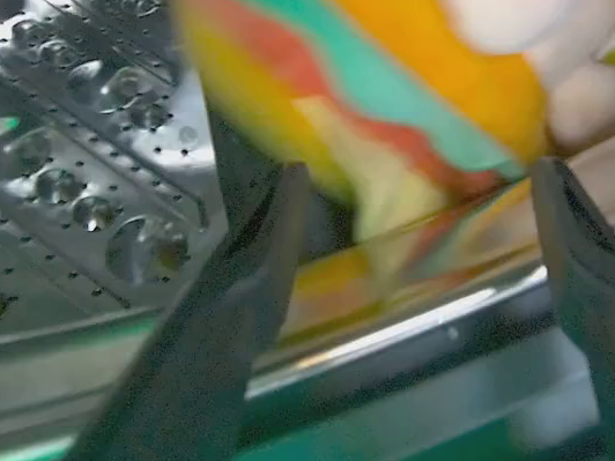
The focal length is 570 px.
How far is the point at (410, 401) from where the picture was taken, in cm? Leave out the unit. 9.2
Camera distance of the point at (353, 421), in cm? Leave out the unit. 9.5
The point at (450, 325) — depth, in cm? Leave out the unit. 9.1
In this photo, does the point at (330, 333) lie less than 20 cm from the point the shot was taken from? Yes or no? yes
From the camera, how far is the point at (342, 306), in cm? Leave out the unit. 10.1
Is the point at (313, 414) in excess of 7.6 cm from the lens? Yes or no? yes
